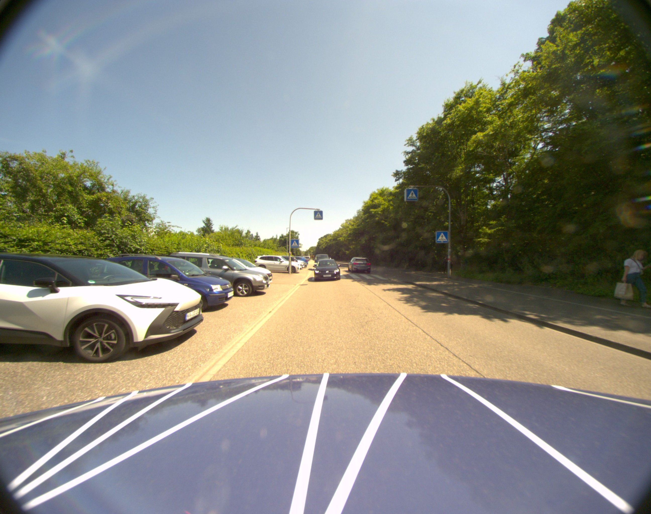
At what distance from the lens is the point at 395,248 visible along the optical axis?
31262mm

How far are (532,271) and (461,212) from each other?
747 centimetres

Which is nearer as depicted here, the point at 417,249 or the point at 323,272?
the point at 323,272

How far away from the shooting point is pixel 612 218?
26.7ft

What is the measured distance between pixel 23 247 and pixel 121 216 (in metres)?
6.06

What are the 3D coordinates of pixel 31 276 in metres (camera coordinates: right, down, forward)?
(-4.41, 0.25, 3.41)

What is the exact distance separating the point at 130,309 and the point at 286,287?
971 cm

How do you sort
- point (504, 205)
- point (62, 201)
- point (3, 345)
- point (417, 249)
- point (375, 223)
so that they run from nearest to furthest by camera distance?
point (3, 345) < point (62, 201) < point (504, 205) < point (417, 249) < point (375, 223)

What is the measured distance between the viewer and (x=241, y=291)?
9052mm

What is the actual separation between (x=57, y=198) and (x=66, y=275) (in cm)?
1104

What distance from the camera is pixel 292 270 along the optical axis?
21917mm

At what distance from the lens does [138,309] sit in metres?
3.48

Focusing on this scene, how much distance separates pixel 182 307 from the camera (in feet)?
13.3

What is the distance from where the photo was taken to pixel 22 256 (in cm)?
625

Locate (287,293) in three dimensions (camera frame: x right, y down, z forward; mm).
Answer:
(-1887, 1626, 11116)

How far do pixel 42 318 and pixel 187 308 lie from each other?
1717 mm

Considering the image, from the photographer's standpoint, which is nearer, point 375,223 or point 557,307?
point 557,307

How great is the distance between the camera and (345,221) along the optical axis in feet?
227

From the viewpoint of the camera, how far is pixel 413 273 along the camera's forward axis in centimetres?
2234

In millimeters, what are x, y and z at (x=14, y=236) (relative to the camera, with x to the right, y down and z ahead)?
(-8597, -639, 6302)

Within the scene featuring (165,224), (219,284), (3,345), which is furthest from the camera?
(165,224)

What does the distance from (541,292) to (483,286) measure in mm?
2403
